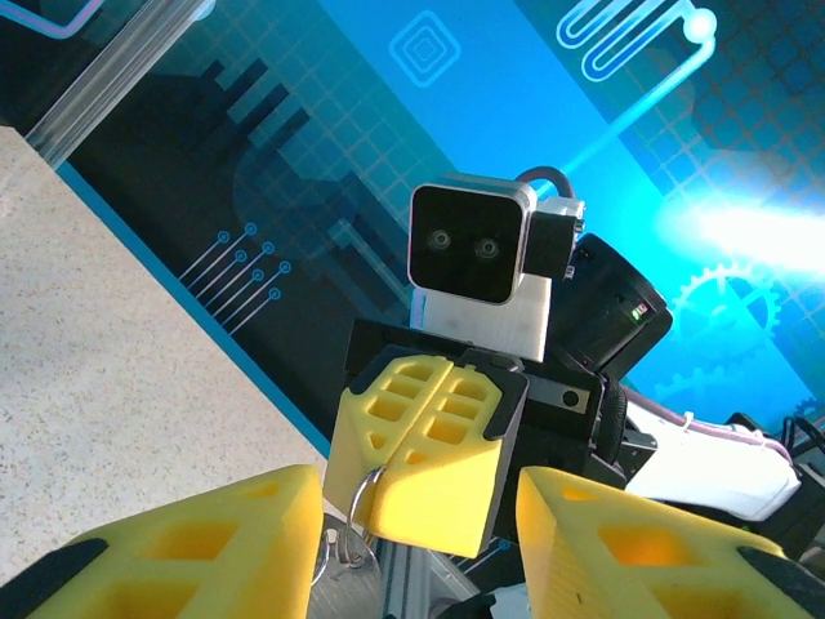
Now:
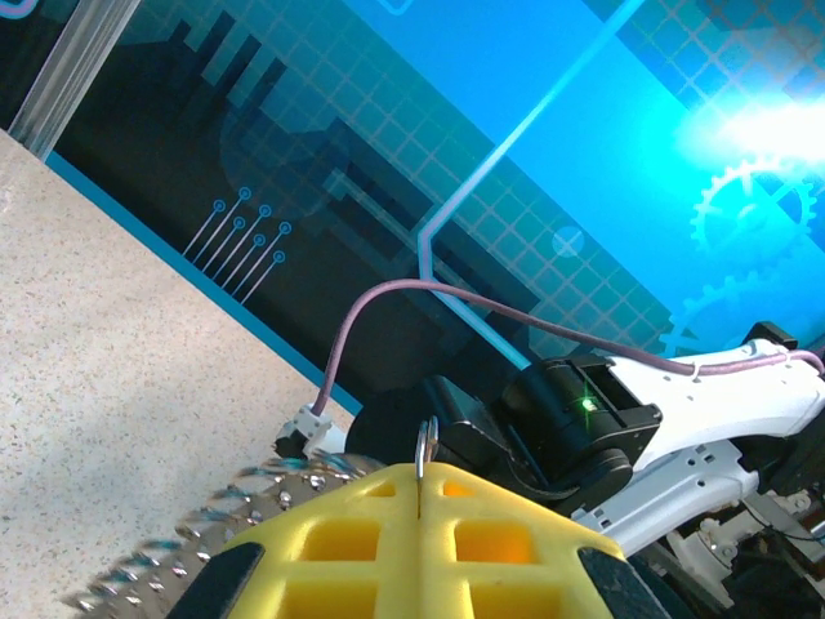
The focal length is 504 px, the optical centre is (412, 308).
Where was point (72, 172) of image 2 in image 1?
[82, 184]
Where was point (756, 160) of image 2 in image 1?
[731, 265]
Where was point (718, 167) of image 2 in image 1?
[698, 267]
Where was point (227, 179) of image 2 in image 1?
[235, 213]
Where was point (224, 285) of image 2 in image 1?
[216, 314]
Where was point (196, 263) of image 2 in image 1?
[191, 289]
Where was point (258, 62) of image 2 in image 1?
[283, 109]
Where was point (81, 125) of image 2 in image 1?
[99, 141]
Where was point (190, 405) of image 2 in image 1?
[173, 437]
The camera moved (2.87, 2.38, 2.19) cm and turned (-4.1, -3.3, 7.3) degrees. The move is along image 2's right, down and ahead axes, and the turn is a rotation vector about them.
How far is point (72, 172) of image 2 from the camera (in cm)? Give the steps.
Same point in image 1: (82, 184)
Lens distortion: small
With the camera's turn undone = (82, 184) rotated by (4.1, 3.3, -7.3) degrees = (102, 191)
Parallax in x = 102 - 72 = 30 px
Pixels from centre = 102 - 412 = -310 px
Depth = (focal length × move right - pixels from centre × move ahead) / parallax = (504 × 2.87 - (-310) × 2.19) / 30 = (1446.48 - (-678.9)) / 30 = 2125.38 / 30 = 70.8 cm
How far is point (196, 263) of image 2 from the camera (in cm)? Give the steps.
Same point in image 1: (191, 289)
Lens distortion: small
With the camera's turn undone = (191, 289) rotated by (4.1, 3.3, -7.3) degrees = (221, 280)
Parallax in x = 221 - 196 = 25 px
Pixels from centre = 221 - 412 = -191 px
Depth = (focal length × move right - pixels from centre × move ahead) / parallax = (504 × 2.87 - (-191) × 2.19) / 25 = (1446.48 - (-418.29)) / 25 = 1864.77 / 25 = 74.6 cm
